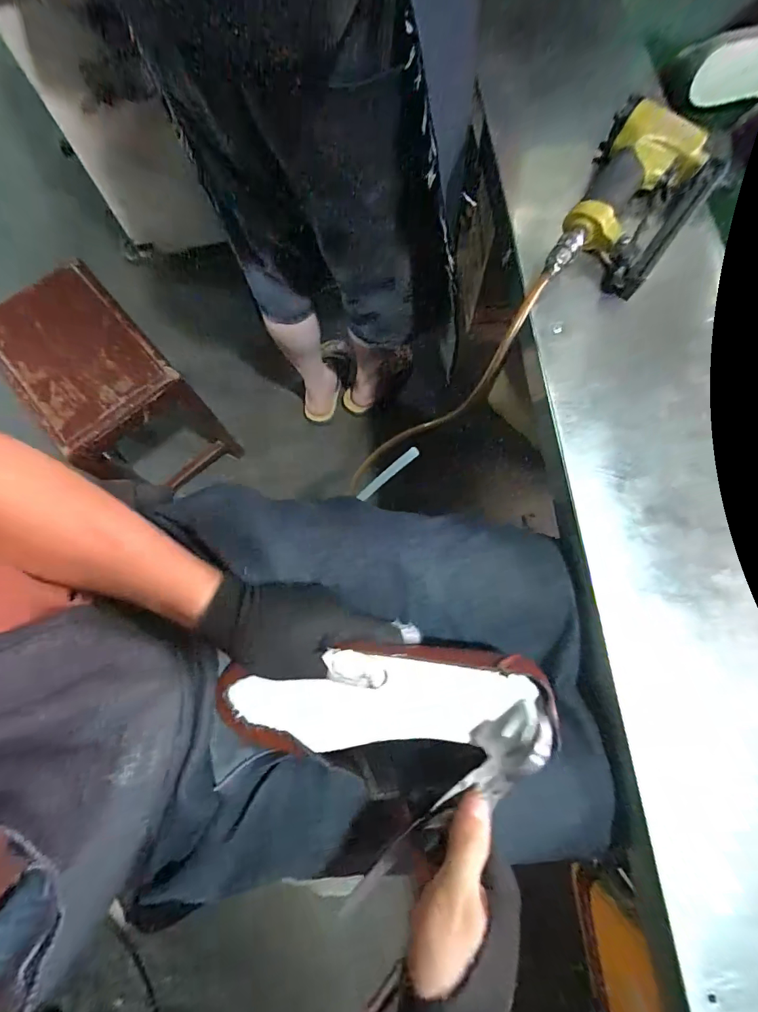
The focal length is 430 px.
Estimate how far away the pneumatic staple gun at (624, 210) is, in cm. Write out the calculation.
Endpoints: (692, 121), (603, 291)
True size ≈ 19.7 cm
Size in pixels = √((692 - 603)² + (291 - 121)²) = 192 px
Depth = focal length · true size / size in pixels = 430 · 19.7 / 192 = 44.1 cm
